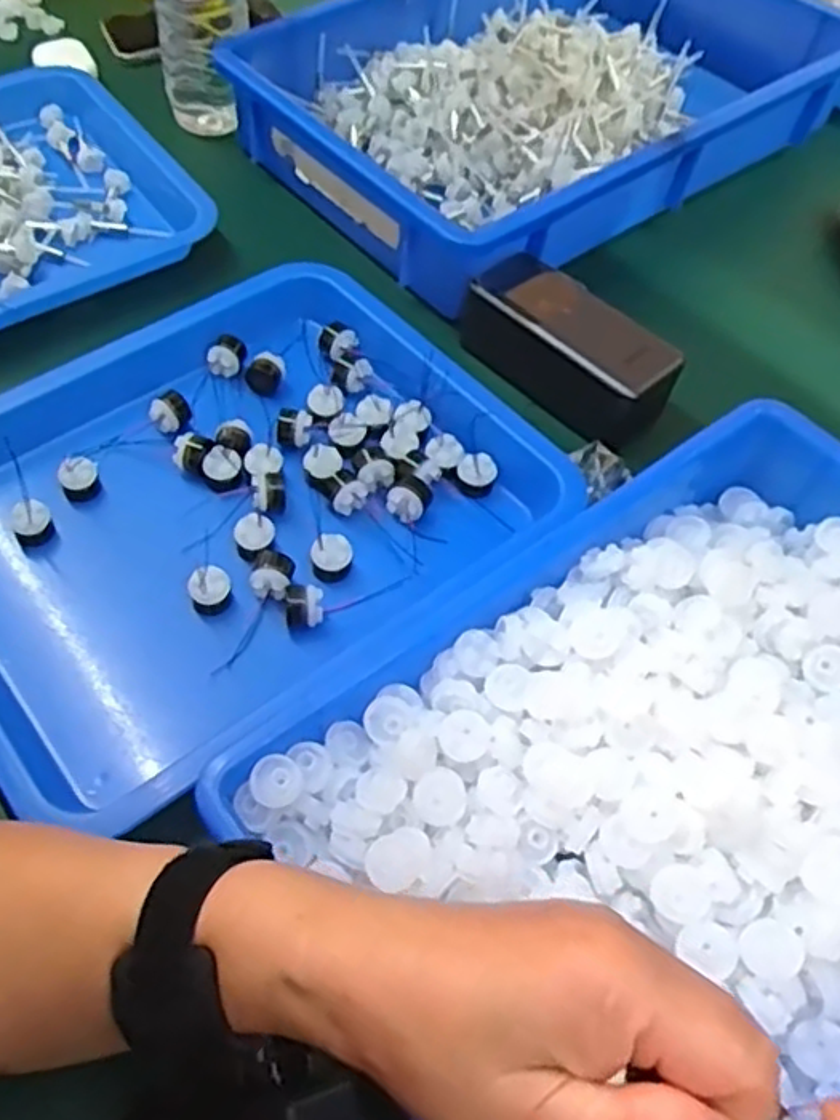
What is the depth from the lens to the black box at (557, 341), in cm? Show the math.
Opposite edges: (470, 284), (660, 413)
Real span across the line of sight ≈ 14.1 cm
Apparent span = √((660 - 470)² + (413 - 284)²) = 230 px
Focal length ≈ 900 px
Distance = focal length × real span / apparent span = 900 × 14.1 / 230 = 55.2 cm
